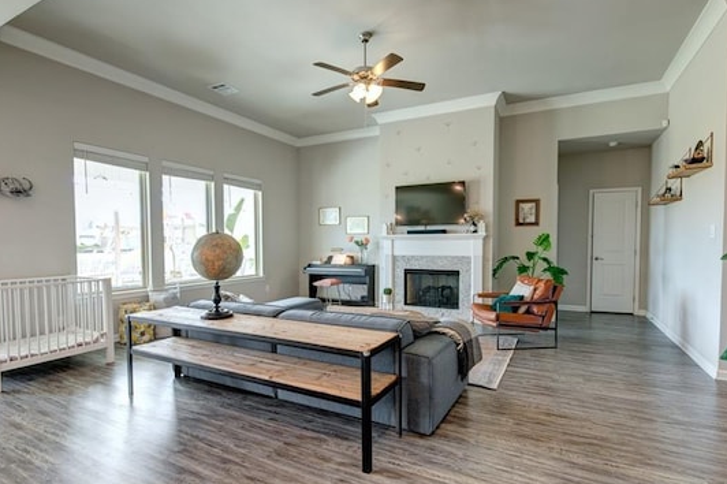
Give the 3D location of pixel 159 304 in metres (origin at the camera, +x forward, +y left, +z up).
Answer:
(4.67, 2.51, -0.77)

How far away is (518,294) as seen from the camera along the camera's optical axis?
459 centimetres

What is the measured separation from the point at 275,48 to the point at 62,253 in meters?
3.14

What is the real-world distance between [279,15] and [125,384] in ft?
11.5

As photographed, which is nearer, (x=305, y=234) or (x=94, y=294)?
(x=94, y=294)

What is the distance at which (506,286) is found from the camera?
5897mm

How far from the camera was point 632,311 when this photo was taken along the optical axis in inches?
245

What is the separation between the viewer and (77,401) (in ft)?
9.45

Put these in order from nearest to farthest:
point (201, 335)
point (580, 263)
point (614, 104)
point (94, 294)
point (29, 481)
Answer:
point (29, 481), point (201, 335), point (94, 294), point (614, 104), point (580, 263)

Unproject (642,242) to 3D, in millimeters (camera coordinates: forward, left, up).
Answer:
(6142, -4505, -20)

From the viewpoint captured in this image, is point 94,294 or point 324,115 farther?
point 324,115

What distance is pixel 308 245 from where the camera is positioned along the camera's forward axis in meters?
7.63

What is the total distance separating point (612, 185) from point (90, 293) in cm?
752

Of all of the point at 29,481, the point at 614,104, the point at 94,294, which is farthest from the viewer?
the point at 614,104

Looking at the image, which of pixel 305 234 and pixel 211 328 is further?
pixel 305 234

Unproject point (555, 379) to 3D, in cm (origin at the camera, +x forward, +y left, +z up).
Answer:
(334, -170, -122)

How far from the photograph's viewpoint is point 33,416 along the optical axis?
2637 mm

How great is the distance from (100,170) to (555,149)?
19.8ft

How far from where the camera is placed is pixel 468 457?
2.14m

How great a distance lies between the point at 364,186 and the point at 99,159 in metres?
4.04

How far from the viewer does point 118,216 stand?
4.65 metres

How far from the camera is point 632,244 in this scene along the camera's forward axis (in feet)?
20.5

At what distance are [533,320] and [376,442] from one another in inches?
105
